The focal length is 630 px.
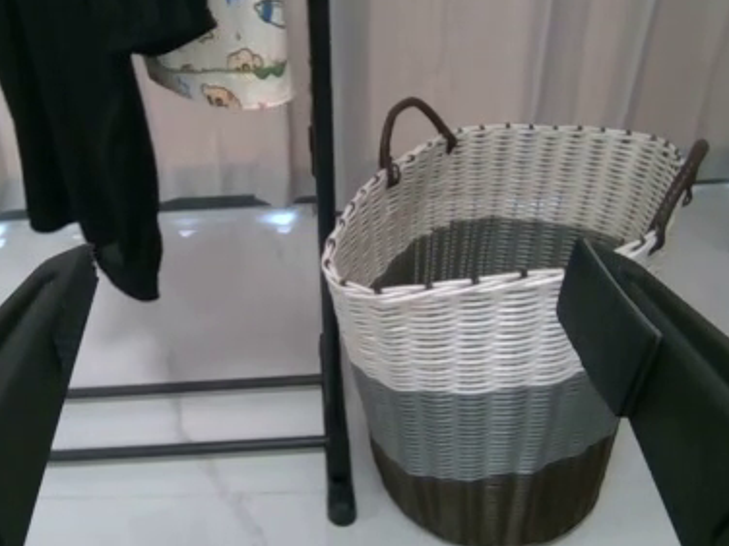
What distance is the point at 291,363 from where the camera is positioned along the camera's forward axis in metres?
1.170

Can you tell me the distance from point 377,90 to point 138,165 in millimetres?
899

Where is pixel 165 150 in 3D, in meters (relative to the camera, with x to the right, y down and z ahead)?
(-0.520, -0.321, 1.590)

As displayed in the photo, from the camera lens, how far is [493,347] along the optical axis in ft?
2.021

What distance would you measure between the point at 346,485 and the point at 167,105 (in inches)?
42.19

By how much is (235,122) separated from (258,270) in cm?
41.2

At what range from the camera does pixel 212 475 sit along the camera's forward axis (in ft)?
3.077

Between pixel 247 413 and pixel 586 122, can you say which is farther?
pixel 586 122

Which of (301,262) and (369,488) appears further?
(301,262)

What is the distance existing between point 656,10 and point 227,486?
1.358 metres

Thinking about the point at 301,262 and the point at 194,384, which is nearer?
the point at 194,384

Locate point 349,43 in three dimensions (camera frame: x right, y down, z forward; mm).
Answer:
(-38, -532, 1465)

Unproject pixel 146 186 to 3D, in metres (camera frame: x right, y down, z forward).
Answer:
(-0.288, -0.113, 0.799)

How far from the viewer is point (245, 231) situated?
156.6 cm

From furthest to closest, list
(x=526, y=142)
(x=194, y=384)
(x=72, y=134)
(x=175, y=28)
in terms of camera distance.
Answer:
(x=194, y=384)
(x=526, y=142)
(x=72, y=134)
(x=175, y=28)

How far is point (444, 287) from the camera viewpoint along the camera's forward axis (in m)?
0.578

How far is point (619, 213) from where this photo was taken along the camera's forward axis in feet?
3.105

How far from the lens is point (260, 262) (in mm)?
1450

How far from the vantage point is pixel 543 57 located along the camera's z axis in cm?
151.7

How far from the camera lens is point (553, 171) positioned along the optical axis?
3.090 ft

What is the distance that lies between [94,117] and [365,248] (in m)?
0.359

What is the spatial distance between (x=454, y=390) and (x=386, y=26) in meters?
1.076

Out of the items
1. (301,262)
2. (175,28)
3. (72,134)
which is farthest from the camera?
(301,262)
